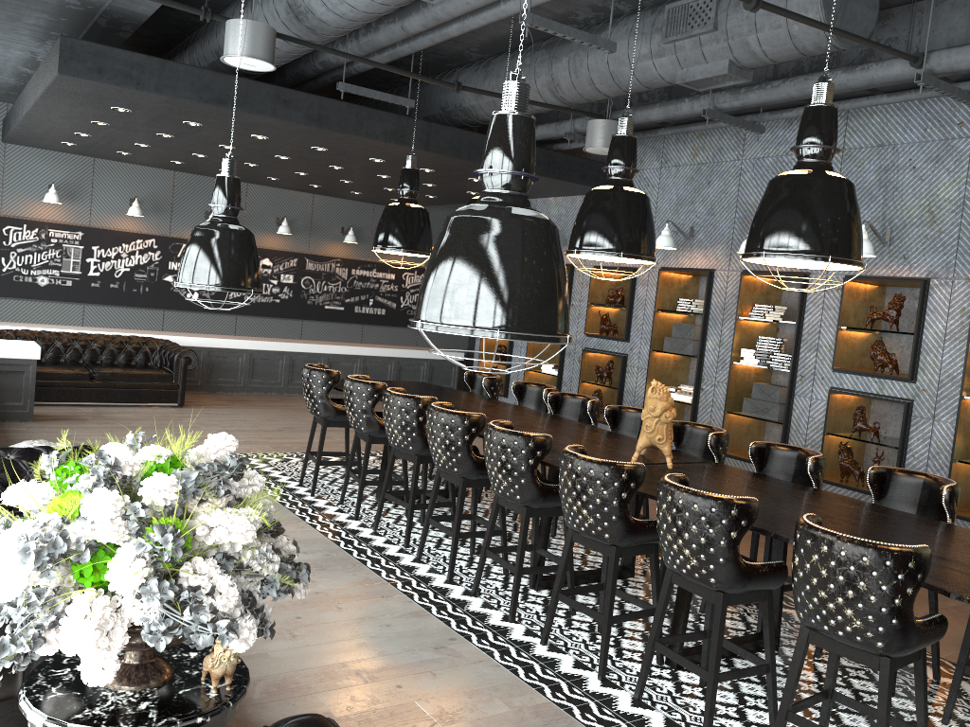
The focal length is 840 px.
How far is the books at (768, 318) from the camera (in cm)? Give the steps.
Edges: (751, 317), (782, 319)
Real span ≈ 29.8 cm
Span in the image = sqrt((782 - 751)^2 + (319 - 317)^2) = 31 px
Distance = focal length * real span / span in the image = 840 * 29.8 / 31 = 807.5 cm
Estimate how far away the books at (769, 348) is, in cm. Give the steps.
Edges: (756, 348), (783, 347)
Real span ≈ 25.6 cm
Span in the image = sqrt((783 - 756)^2 + (348 - 347)^2) = 27 px
Distance = focal length * real span / span in the image = 840 * 25.6 / 27 = 796.4 cm
